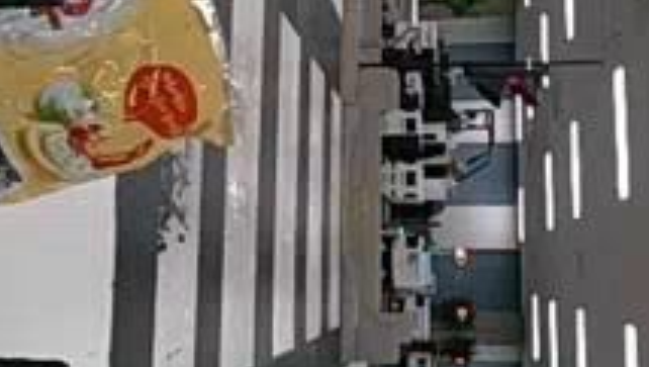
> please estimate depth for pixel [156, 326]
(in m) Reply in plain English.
The distance from the camera to pixel [156, 326] is 2.487 metres.
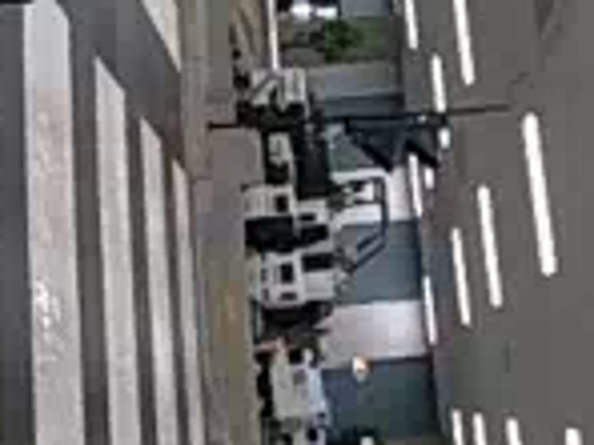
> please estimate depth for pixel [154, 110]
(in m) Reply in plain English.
The distance from the camera to pixel [154, 110] is 5.646 metres.
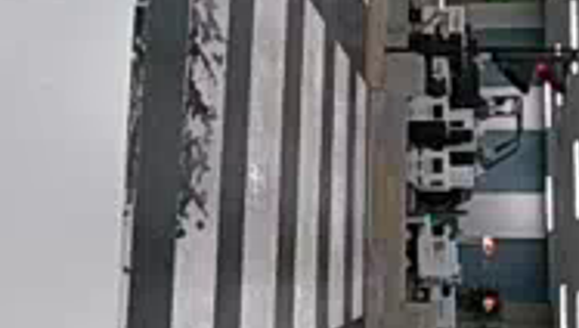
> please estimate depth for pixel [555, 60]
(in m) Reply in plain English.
The distance from the camera to pixel [555, 60] is 6.268 metres.
